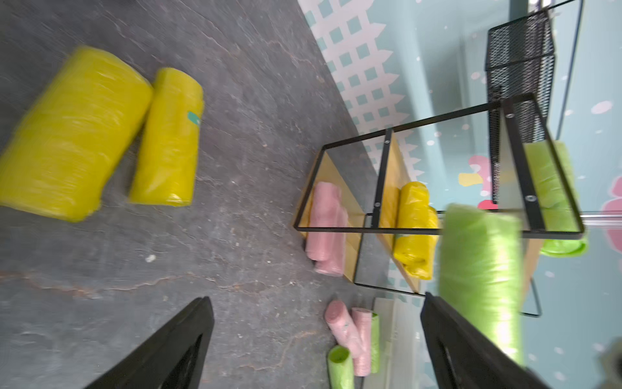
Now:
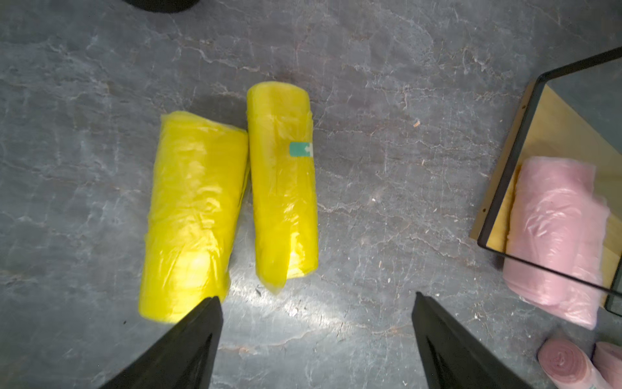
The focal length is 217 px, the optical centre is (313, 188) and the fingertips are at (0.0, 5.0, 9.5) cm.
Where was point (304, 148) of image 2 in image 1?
[196, 119]
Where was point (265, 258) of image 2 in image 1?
[147, 184]
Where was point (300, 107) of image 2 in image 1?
[197, 94]
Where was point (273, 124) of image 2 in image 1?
[178, 94]
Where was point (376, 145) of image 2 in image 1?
[239, 147]
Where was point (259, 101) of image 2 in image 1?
[169, 77]
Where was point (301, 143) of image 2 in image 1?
[195, 115]
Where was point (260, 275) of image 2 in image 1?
[140, 196]
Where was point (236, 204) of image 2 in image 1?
[130, 135]
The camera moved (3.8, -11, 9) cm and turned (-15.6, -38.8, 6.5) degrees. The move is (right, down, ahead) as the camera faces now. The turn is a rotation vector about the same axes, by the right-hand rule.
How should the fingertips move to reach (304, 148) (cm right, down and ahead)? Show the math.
Same point in image 1: (196, 119)
Lens distortion: small, but non-square pixels can throw off triangulation
Depth ≈ 16.5 cm
Right of the camera = (x - centre x) × depth / focal length = (304 - 313) × 16.5 / 217 = -0.7 cm
Down from the camera = (y - centre y) × depth / focal length = (148 - 188) × 16.5 / 217 = -3.0 cm
Offset = (right, down, depth) - fingertips = (-0.7, -3.0, 16.5) - (0.0, 5.0, 9.5) = (-0.7, -8.0, 7.0) cm
Between the fingers? no
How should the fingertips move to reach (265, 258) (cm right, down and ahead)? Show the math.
Same point in image 1: (147, 184)
Lens distortion: small
Without the rotation = (147, 184) rotated by (15.6, 38.8, -6.5) degrees = (314, 136)
Parallax in y = 136 - 258 = -122 px
Pixels from centre = 136 - 188 = -52 px
Depth = (focal length × move down - pixels from centre × move ahead) / parallax = (217 × (-11) - (-52) × 9) / (-122) = (-2387 - (-468)) / (-122) = -1919 / (-122) = 15.7 cm
Right of the camera ≈ -3.5 cm
Down from the camera ≈ 4.7 cm
Offset = (right, down, depth) - fingertips = (-3.5, 4.7, 15.7) - (0.0, 5.0, 9.5) = (-3.5, -0.3, 6.2) cm
Between the fingers? no
